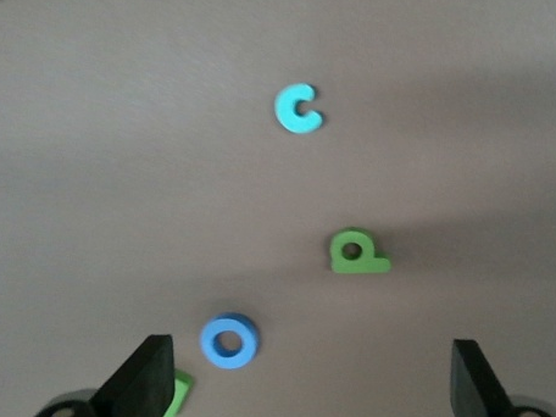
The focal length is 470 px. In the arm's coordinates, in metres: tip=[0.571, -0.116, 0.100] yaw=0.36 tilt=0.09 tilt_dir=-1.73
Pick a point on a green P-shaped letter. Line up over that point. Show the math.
Green P-shaped letter: at (345, 262)
Where the gripper would land: (332, 265)
Error right in the image ≈ 0.007 m
Error up in the image ≈ 0.002 m
Image right, in the arm's axes = (cos(yaw), sin(yaw)) = (cos(0.36), sin(0.36)) = (0.936, 0.352)
Image up, in the arm's axes = (-sin(yaw), cos(yaw)) = (-0.352, 0.936)
Move = error right * image right + error up * image up = 0.007 * (0.936, 0.352) + 0.002 * (-0.352, 0.936) = (0.006, 0.004) m
Goal = tip + move = (0.571, -0.116) + (0.006, 0.004) = (0.577, -0.112) m
Distance to move = sqrt(0.006^2 + 0.004^2) = 0.007 m
Lined up already (within 0.02 m)? 0.007 < 0.02, so yes
